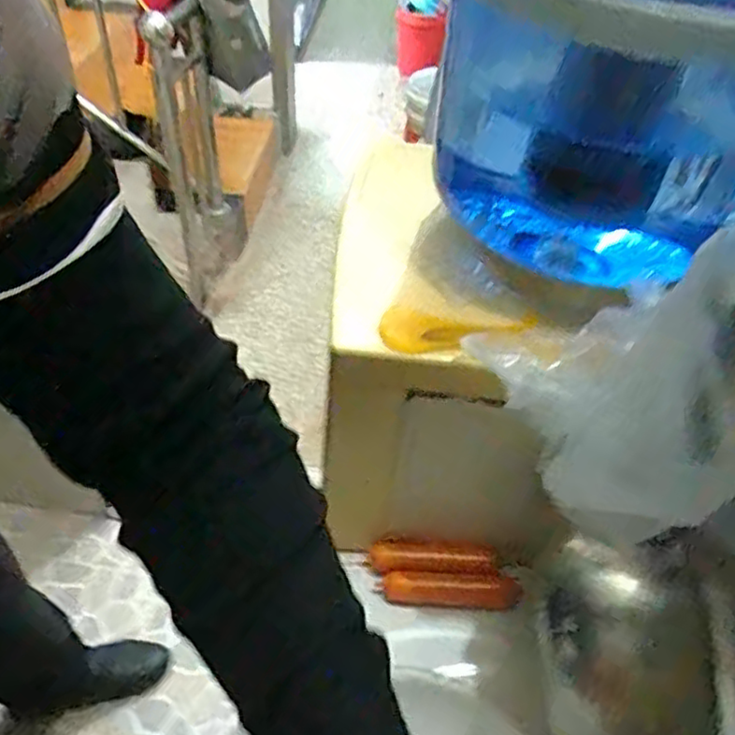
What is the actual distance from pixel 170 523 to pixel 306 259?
233.4cm

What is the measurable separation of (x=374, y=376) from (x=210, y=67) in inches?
66.25

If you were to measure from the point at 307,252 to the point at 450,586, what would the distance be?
7.059 feet

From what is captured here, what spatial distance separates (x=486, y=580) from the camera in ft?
1.787

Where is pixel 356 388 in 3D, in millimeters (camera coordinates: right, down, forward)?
(-9, 17, 536)

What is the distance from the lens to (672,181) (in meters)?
0.428

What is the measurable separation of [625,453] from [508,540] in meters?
0.170

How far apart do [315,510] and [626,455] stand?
0.167 m

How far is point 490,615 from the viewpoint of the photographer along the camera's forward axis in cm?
53.9

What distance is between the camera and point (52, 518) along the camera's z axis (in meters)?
1.427

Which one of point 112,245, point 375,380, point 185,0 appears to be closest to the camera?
point 112,245

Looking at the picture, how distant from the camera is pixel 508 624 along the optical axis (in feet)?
1.744

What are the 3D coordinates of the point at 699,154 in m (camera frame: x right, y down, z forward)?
(0.195, -0.125, 0.395)

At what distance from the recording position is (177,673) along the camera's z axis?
3.986 ft

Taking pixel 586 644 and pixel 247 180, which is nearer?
pixel 586 644

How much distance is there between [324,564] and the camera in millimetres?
319

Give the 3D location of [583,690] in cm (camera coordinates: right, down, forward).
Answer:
(12.8, 19.1, 39.7)

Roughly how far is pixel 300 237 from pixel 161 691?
179.3cm

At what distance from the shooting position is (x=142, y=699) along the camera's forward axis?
46.55 inches

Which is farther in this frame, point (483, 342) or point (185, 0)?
point (185, 0)

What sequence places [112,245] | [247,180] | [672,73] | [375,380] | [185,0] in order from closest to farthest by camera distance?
[112,245]
[672,73]
[375,380]
[185,0]
[247,180]

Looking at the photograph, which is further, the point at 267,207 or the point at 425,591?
the point at 267,207

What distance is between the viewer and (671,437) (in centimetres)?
34.4
